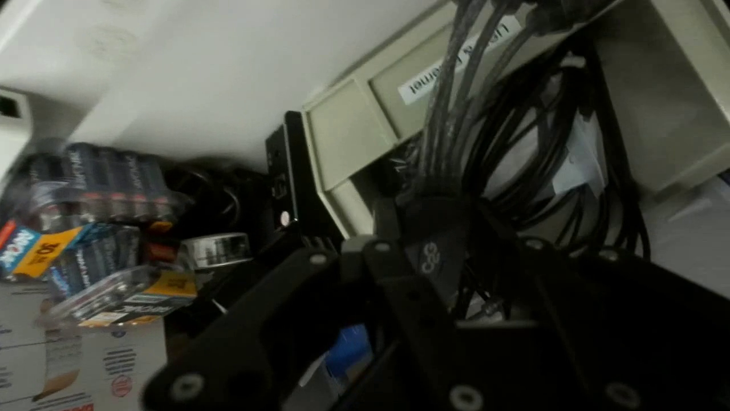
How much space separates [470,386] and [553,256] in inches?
2.61

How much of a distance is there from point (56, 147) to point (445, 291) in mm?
293

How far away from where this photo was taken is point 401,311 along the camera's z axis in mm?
89

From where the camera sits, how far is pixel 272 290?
10.4 centimetres

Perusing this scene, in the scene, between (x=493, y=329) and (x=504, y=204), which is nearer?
(x=493, y=329)

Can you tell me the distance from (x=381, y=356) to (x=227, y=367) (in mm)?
30

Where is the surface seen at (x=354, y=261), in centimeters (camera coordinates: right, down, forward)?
(-0.4, 1.6, 12.6)

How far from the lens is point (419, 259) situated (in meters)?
0.17

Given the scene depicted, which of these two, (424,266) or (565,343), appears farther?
(424,266)

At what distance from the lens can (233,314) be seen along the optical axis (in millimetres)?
95

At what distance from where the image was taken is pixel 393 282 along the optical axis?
0.10 m

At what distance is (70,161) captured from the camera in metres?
0.30

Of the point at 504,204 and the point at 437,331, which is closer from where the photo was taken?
the point at 437,331

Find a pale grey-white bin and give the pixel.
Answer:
(347, 137)

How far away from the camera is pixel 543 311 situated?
91mm

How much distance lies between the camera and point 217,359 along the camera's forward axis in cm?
8.2

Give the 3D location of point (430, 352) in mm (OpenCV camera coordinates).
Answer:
(11, 26, 75)

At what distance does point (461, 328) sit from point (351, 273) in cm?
4.0
